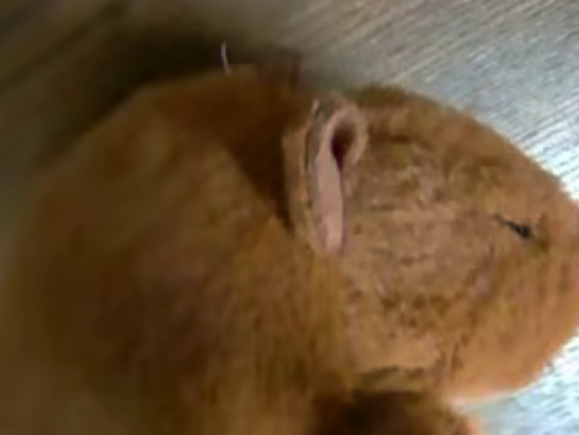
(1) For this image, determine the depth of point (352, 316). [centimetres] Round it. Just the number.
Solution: 11
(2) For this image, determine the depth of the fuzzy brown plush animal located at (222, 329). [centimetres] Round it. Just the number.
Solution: 10
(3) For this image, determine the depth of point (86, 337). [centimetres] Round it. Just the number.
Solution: 10
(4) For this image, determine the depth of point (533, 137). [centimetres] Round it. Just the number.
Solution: 17
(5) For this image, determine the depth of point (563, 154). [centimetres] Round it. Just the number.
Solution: 17
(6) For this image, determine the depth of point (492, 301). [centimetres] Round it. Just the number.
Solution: 11
